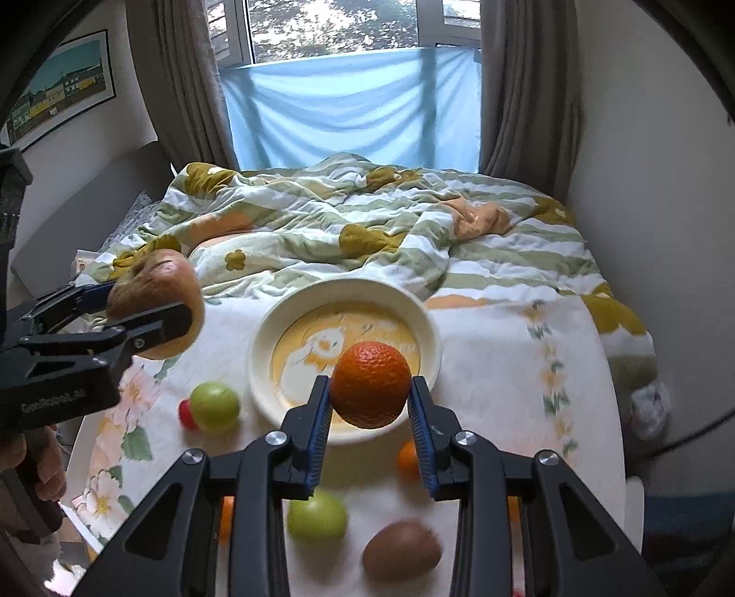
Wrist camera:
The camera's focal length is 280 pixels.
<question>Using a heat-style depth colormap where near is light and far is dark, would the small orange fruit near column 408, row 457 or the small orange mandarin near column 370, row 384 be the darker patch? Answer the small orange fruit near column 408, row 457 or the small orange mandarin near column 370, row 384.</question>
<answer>The small orange fruit</answer>
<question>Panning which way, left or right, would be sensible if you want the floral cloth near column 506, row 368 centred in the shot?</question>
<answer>Right</answer>
